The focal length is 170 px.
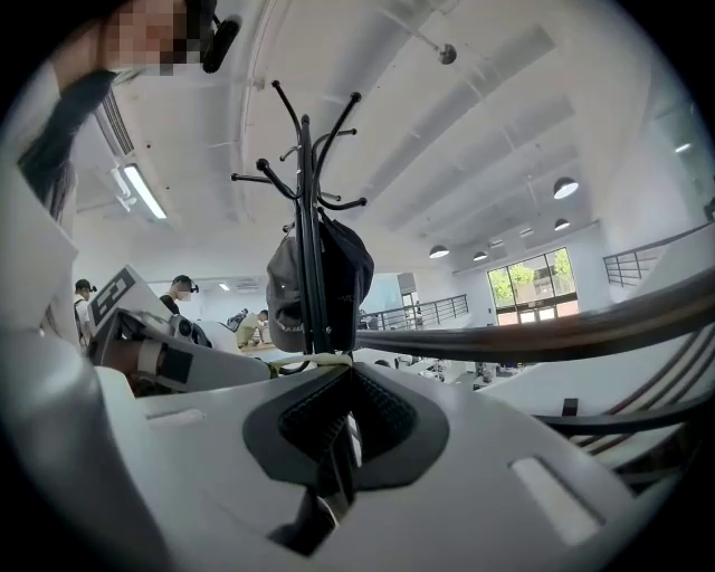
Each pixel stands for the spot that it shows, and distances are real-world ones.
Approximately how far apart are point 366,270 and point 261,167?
0.256m

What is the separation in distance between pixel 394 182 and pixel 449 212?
2033mm

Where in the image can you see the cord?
(301,361)

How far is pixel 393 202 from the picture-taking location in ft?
13.071

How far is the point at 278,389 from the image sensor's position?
0.222 feet

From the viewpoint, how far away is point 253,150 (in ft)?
6.192

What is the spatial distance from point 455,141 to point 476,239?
403.7cm

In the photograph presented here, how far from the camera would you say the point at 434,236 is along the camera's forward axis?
207.71 inches

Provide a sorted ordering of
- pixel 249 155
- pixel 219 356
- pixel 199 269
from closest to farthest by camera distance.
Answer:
pixel 219 356
pixel 249 155
pixel 199 269

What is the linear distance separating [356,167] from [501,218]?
4.746 metres

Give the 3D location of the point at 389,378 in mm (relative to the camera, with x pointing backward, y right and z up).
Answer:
(-81, 17, -50)

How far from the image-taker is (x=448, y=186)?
343.0cm

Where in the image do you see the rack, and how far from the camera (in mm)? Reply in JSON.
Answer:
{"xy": [303, 225], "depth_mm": 321}

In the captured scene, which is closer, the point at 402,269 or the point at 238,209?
the point at 238,209

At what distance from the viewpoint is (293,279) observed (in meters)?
0.325

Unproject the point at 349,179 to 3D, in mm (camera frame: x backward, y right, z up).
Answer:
(-3099, -161, 2083)

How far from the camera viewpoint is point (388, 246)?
16.984 feet

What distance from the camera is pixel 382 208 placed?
4.172m

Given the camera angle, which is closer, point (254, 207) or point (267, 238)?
point (254, 207)
